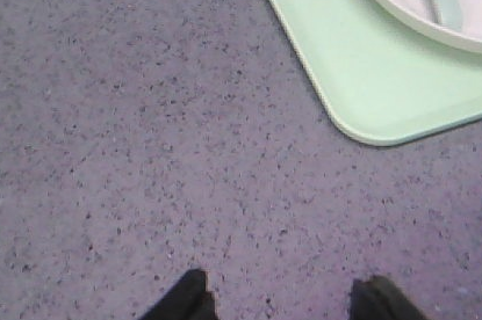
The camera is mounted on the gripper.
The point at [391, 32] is 0.000 meters above the work surface.
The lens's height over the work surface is 0.289 meters.
